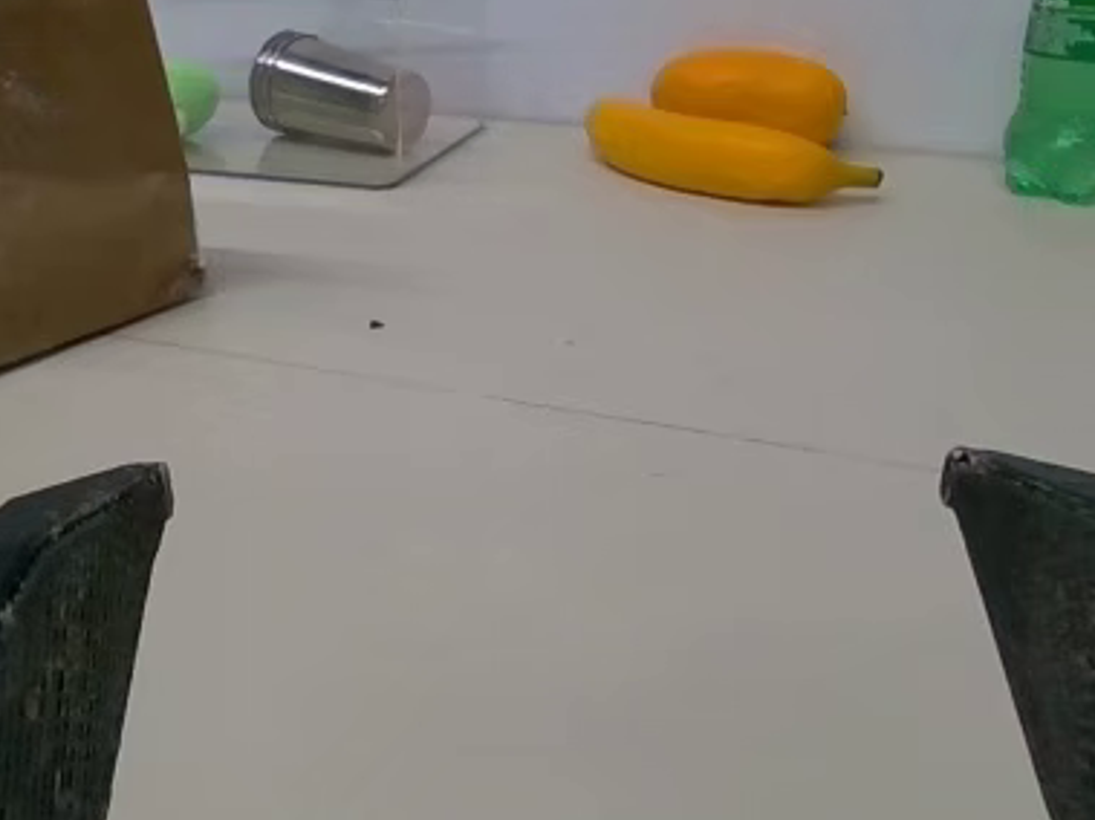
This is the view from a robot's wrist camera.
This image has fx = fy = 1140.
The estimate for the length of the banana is 15.2 cm.
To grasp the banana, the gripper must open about 3.7 cm.
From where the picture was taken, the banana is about 56.3 cm away.
